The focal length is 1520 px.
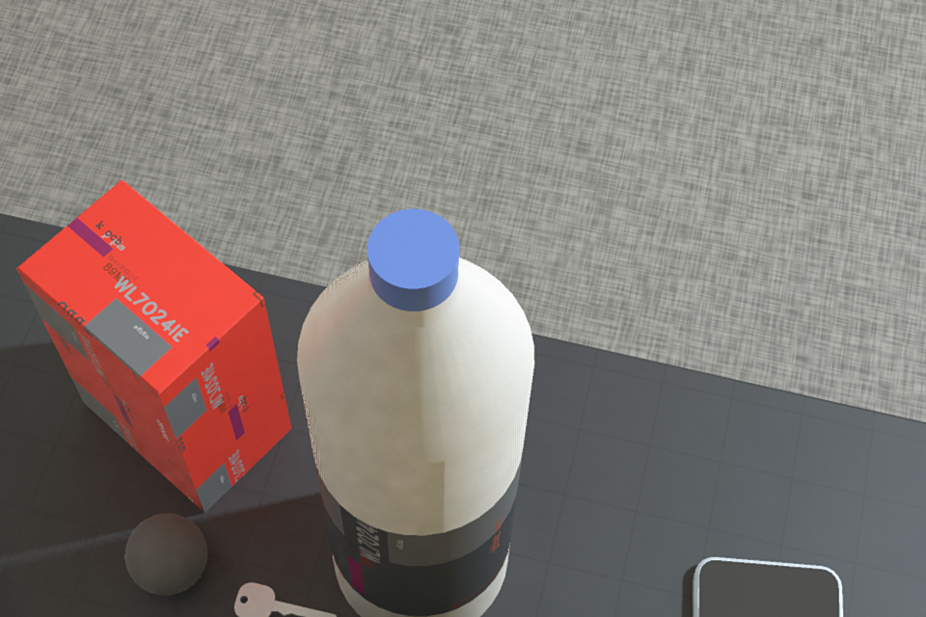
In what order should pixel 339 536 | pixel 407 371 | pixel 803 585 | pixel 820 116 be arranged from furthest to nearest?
1. pixel 820 116
2. pixel 803 585
3. pixel 339 536
4. pixel 407 371

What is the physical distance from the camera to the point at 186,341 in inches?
25.98

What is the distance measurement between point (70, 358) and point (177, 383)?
10.7 cm

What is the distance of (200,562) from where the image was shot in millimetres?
740

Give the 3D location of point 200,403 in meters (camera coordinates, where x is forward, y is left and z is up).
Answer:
(0.688, 0.119, -0.043)

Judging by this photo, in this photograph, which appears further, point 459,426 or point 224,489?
point 224,489

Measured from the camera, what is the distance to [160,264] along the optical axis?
0.677 metres

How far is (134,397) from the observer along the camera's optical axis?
693 mm

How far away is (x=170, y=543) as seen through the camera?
0.731 m

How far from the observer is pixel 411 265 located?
493 mm

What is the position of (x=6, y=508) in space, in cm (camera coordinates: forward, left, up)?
(77.9, 23.4, -10.2)

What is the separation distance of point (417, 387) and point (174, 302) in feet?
0.602

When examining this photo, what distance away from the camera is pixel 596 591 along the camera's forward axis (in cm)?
76.4

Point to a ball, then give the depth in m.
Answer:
[166, 554], 0.729 m

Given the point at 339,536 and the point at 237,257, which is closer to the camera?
the point at 339,536

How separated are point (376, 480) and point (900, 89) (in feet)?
5.436

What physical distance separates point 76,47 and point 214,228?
35.0cm

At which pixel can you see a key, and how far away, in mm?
[268,603], 755 mm

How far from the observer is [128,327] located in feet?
2.174
